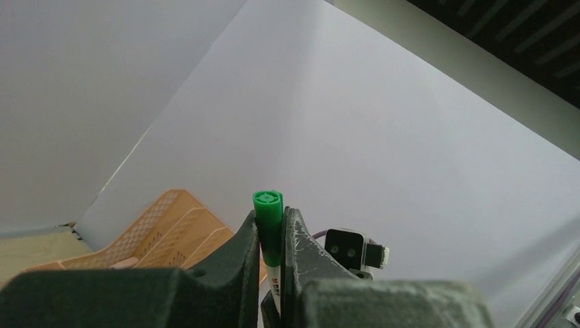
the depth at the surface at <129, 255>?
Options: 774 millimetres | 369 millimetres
774 millimetres
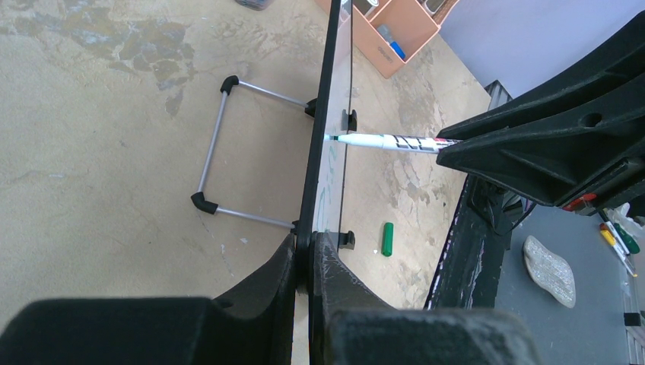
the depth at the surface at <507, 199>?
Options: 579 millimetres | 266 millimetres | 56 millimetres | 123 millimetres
579 millimetres
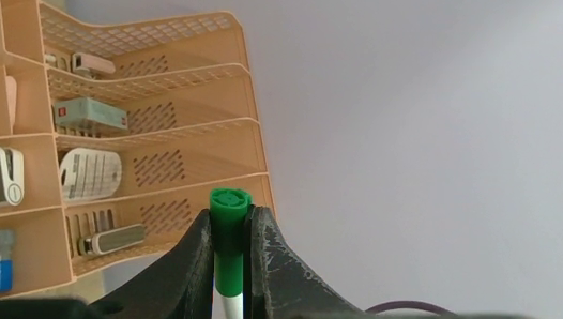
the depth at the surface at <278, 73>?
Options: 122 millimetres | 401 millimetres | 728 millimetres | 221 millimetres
728 millimetres
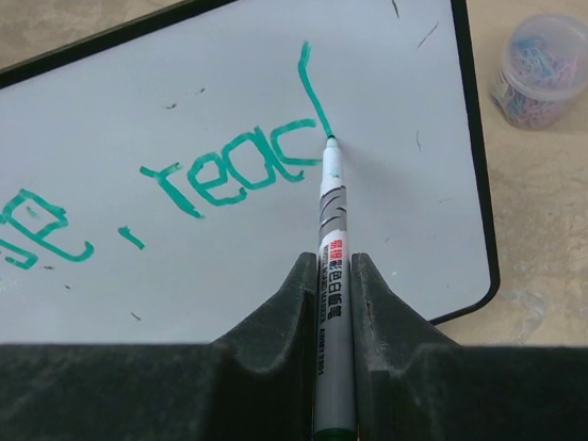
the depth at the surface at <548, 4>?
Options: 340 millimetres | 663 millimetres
340 millimetres
